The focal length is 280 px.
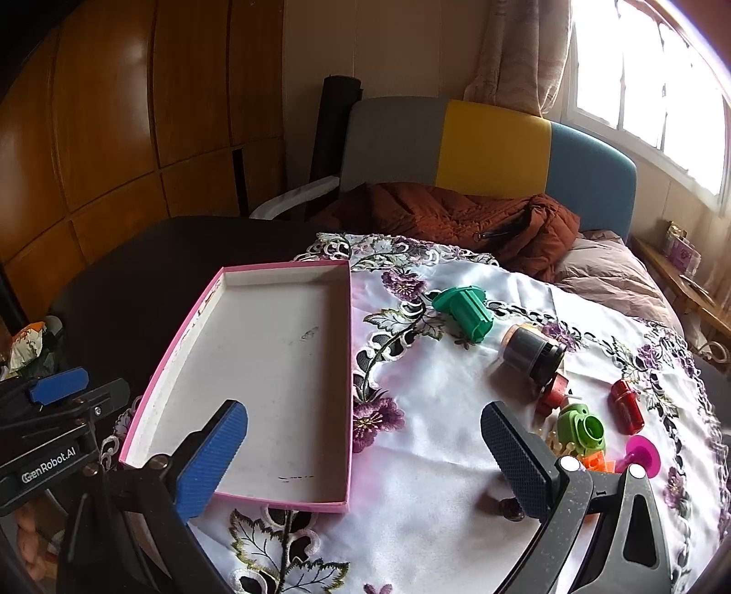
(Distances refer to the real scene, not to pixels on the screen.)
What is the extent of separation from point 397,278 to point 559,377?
0.818 feet

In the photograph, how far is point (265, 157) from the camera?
1194 mm

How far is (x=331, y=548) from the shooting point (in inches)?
5.52

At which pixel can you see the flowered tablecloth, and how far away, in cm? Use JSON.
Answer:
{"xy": [439, 434], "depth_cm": 21.3}

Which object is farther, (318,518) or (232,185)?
(232,185)

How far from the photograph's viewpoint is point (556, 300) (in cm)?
37.1

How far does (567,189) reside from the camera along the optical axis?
0.673 meters

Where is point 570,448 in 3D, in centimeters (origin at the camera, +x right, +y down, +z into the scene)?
(17.2, 10.8, 16.8)

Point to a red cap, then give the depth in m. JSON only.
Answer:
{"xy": [554, 393], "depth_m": 0.209}

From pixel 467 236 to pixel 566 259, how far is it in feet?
0.891

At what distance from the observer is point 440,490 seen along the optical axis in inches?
6.89

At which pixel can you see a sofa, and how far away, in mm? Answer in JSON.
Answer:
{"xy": [494, 151], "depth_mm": 733}

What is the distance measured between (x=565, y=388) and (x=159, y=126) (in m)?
1.264

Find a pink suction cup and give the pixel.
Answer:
(642, 455)

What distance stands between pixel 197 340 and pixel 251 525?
8.68 inches

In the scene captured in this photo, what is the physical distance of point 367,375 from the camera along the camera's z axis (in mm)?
267

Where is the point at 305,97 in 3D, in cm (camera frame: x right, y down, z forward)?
(-29.8, -115.0, 109.2)

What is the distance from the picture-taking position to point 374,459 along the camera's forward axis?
0.640 feet

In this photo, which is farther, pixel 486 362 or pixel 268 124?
pixel 268 124

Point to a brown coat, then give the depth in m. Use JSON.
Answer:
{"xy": [457, 220], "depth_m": 0.683}

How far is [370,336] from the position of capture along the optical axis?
303 millimetres

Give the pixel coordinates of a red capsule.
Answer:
(627,407)

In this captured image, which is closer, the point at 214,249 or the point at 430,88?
the point at 214,249
